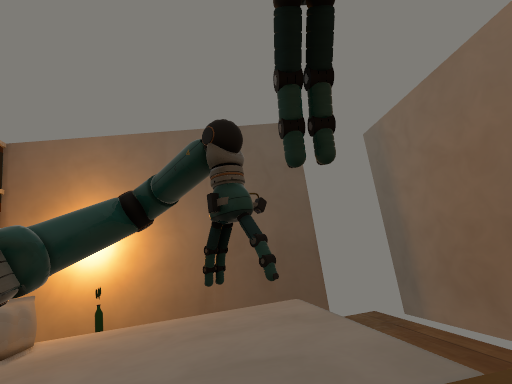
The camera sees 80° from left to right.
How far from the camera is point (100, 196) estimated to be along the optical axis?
347.8 centimetres

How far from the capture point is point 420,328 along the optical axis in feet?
11.368

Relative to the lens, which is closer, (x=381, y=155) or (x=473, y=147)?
(x=473, y=147)

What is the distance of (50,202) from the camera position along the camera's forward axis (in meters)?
3.396

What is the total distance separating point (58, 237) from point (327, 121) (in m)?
0.483

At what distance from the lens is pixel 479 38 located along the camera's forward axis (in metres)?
2.692

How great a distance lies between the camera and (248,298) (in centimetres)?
341.8

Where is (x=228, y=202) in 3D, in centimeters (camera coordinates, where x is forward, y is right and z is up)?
(48.5, -4.4, -1.7)

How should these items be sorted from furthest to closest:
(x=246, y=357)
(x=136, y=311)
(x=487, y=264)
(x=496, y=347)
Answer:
(x=136, y=311) → (x=487, y=264) → (x=496, y=347) → (x=246, y=357)

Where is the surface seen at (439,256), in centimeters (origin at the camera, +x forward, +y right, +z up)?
(346.3, 208.4, -73.3)

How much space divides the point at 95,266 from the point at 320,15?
3.691 metres

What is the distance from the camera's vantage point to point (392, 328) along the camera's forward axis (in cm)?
362.4

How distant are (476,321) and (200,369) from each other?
319.3 centimetres

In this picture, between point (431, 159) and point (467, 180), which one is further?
point (431, 159)

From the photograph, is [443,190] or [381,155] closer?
[443,190]

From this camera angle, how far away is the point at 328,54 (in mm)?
210

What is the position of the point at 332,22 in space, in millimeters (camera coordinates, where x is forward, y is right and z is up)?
(204, 51, 114)

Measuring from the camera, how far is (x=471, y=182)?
9.632 feet

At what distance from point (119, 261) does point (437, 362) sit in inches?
126.54

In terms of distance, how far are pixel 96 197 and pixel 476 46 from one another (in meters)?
4.095

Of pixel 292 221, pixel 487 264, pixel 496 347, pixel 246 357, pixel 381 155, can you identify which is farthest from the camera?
pixel 381 155

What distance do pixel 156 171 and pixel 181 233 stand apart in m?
0.802

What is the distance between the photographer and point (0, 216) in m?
3.299
